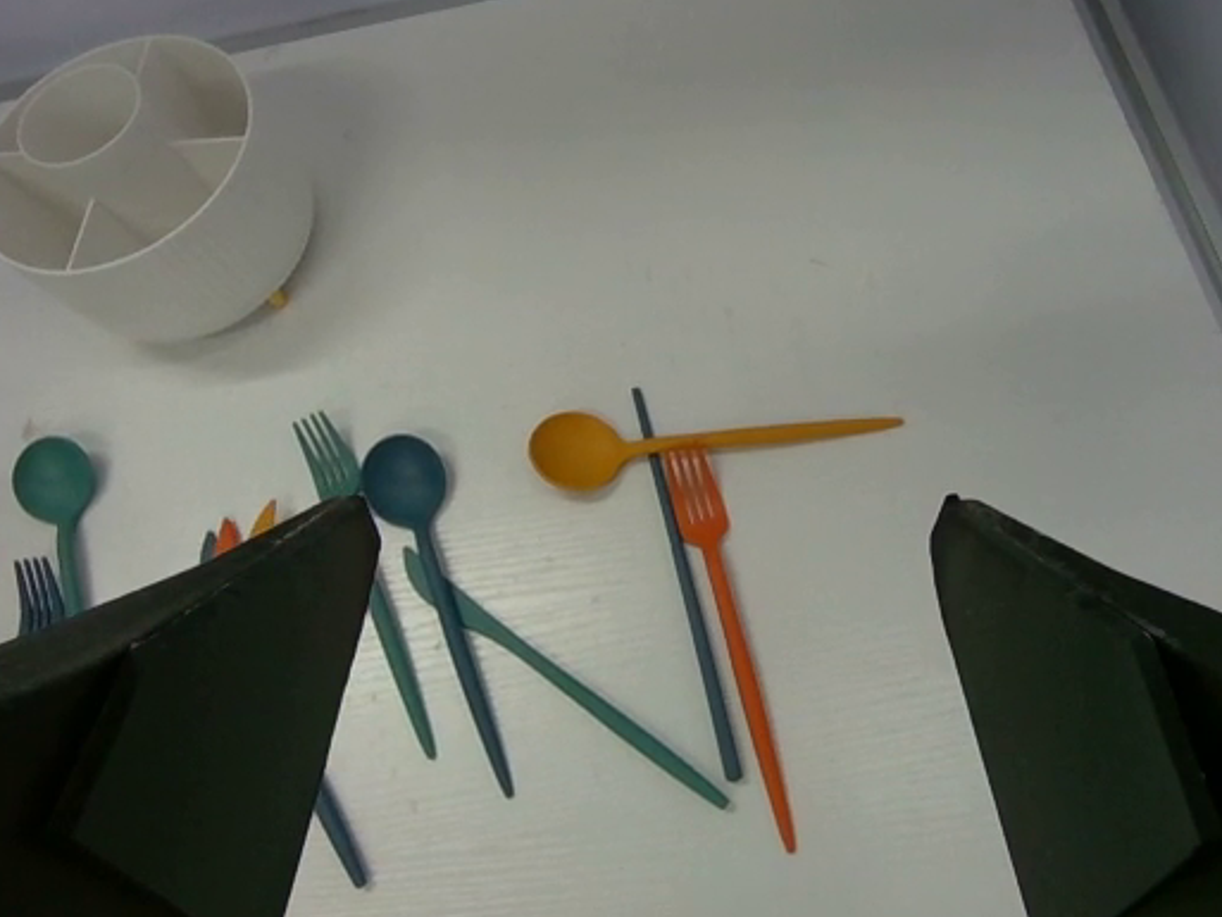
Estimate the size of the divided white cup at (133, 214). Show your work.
True size ≈ 14.4 cm
Edge pixels: (71, 305), (237, 66)
Size in pixels = √((237 - 71)² + (305 - 66)²) = 291 px
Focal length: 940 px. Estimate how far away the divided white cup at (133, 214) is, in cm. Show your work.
Distance = focal length · true size / size in pixels = 940 · 14.4 / 291 = 46.5 cm
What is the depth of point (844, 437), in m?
0.44
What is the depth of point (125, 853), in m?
0.08
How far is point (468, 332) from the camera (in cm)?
49.8
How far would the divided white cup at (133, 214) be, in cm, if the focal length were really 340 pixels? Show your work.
Distance = focal length · true size / size in pixels = 340 · 14.4 / 291 = 16.8 cm
